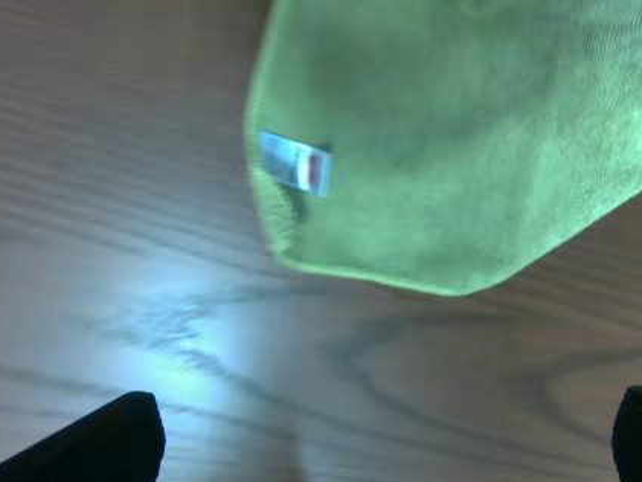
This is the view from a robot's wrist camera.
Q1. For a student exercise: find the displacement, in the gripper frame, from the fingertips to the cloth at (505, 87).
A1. That's 64 mm to the right, 31 mm up and 185 mm forward.

